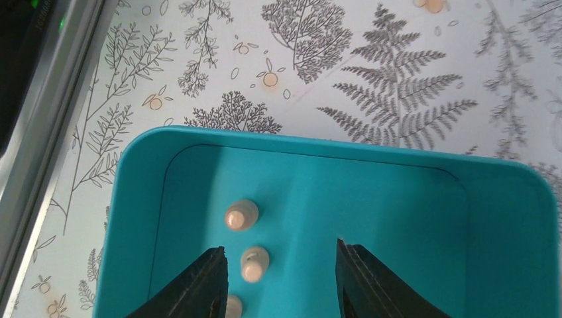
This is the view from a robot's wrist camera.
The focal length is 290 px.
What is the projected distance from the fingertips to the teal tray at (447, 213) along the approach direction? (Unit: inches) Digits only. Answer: 2.8
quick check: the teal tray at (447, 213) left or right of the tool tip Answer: right
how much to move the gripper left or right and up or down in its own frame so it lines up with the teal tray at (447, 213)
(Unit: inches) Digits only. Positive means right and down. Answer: [3.8, 1.2]
